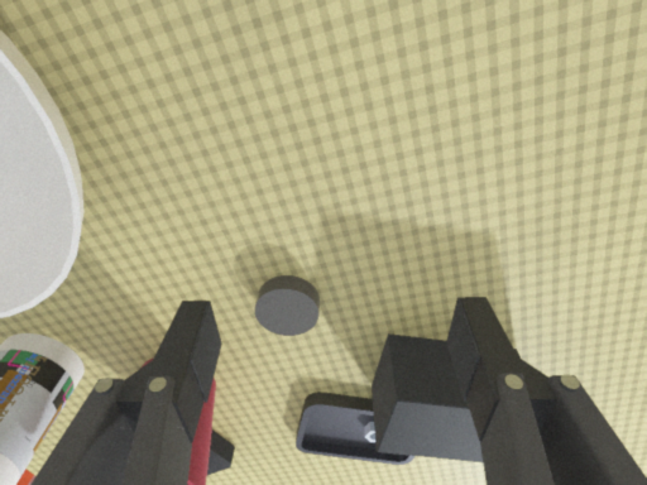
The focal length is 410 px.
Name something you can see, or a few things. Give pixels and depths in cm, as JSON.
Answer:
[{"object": "tray", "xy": [340, 428], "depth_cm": 35.0}, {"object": "box", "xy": [421, 402], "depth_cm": 24.5}, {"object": "cap", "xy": [287, 306], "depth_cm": 25.7}]

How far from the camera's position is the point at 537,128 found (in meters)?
0.20

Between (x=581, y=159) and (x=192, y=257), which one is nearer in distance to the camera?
(x=581, y=159)

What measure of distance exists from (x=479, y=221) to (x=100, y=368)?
0.30 m

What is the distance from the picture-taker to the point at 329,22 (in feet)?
0.59

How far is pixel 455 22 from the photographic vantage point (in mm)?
178

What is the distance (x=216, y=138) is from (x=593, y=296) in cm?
24.9

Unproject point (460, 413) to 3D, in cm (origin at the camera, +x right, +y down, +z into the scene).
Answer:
(8.3, 10.3, 24.9)

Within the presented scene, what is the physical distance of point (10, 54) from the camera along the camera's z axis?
0.476 feet

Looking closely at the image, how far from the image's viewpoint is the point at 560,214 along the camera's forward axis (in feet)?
0.76

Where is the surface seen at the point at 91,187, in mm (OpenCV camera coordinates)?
(-129, -31, 230)

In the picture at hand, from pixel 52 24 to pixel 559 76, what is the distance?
0.23m

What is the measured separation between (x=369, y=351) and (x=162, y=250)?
0.520ft

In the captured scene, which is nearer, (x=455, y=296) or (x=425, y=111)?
(x=425, y=111)

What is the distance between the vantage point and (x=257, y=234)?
244mm

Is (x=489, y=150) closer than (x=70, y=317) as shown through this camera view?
Yes

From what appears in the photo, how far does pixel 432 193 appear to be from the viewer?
225 millimetres

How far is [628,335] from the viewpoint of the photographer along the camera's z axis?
282 millimetres
